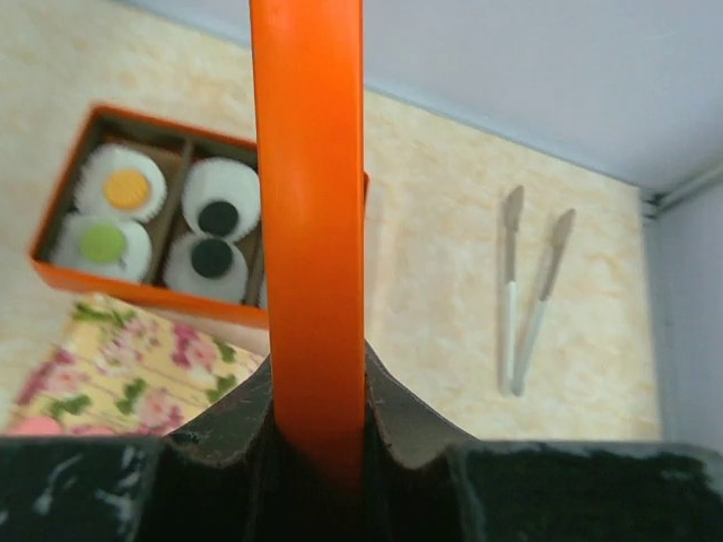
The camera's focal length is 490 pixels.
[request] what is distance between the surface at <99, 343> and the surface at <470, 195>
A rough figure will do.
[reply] Looks like 51 cm.
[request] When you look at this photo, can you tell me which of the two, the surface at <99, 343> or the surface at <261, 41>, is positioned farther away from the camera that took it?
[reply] The surface at <99, 343> is further away.
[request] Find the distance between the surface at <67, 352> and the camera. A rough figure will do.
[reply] 46 cm or so.
